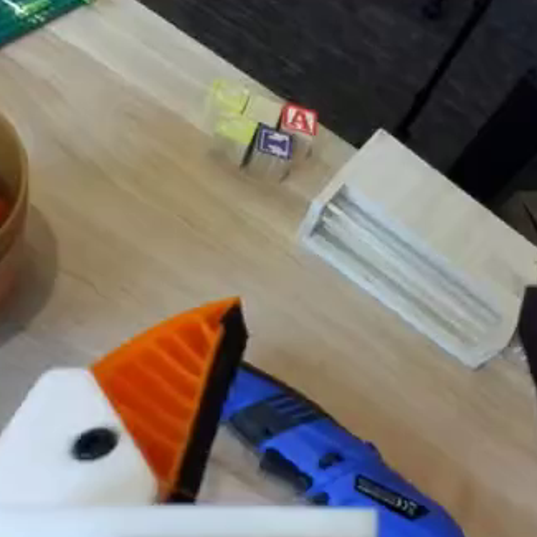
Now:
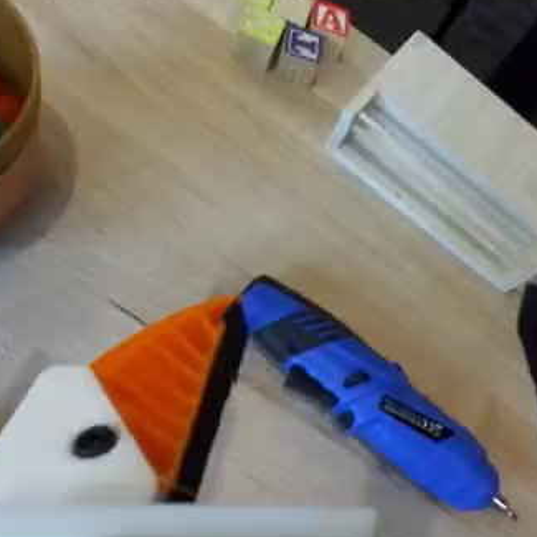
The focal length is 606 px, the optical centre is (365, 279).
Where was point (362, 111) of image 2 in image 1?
[330, 202]
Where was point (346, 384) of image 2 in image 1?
[320, 465]
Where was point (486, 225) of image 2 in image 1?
[452, 305]
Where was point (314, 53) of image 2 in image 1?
[285, 151]
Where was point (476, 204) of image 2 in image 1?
[441, 285]
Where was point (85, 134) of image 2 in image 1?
[67, 231]
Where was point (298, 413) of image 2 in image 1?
[272, 498]
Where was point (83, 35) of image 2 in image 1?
[68, 140]
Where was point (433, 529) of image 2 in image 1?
out of view
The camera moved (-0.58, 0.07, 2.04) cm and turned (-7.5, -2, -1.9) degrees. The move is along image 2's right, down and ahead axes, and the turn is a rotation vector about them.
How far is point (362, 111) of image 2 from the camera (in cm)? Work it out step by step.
In image 1: (330, 202)
Lens distortion: small
Without the rotation = (330, 202) rotated by (7.5, 2, 1.9) degrees = (355, 119)
Parallax in y = 119 − 111 = 8 px, too small to triangulate
Depth ≈ 43.6 cm
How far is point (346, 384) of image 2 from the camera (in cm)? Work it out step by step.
In image 1: (320, 465)
Lens distortion: small
Without the rotation = (320, 465) rotated by (7.5, 2, 1.9) degrees = (338, 380)
Parallax in x = 338 − 346 = -8 px, too small to triangulate
Depth ≈ 36.1 cm
